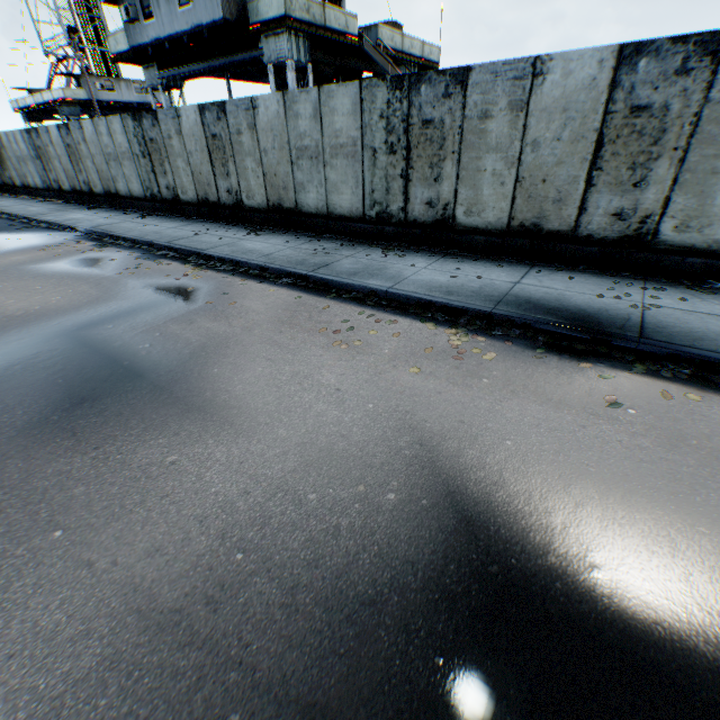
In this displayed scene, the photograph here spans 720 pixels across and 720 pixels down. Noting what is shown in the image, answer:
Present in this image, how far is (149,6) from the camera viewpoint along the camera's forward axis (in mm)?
15133

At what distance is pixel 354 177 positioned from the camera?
9109 mm

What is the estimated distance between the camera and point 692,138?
18.2 feet

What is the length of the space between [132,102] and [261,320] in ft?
141

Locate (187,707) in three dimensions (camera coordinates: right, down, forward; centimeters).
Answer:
(-89, 179, 186)

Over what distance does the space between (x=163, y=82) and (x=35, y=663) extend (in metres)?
24.7

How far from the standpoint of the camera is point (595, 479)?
3.00 m

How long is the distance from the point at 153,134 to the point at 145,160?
1346 millimetres

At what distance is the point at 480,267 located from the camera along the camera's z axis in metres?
7.39

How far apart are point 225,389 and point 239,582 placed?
2345mm

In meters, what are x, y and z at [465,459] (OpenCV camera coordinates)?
(0.95, 0.89, 3.23)

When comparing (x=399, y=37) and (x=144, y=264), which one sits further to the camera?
(x=399, y=37)

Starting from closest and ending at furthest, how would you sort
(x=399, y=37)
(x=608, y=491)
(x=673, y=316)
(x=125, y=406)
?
(x=608, y=491), (x=125, y=406), (x=673, y=316), (x=399, y=37)

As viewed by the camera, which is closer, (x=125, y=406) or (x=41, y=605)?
(x=41, y=605)

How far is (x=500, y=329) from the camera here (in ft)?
17.7

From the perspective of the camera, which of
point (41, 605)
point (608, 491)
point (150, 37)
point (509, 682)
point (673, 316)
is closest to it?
point (509, 682)

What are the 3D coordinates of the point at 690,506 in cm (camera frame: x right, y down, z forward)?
(253, 112, 276)

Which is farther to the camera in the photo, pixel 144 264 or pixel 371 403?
pixel 144 264

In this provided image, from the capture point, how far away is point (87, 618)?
223 centimetres

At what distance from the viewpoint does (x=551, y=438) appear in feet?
11.2

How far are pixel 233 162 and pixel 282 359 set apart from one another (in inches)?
370

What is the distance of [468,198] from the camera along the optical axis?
7785mm

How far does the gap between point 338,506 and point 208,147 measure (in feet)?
42.0
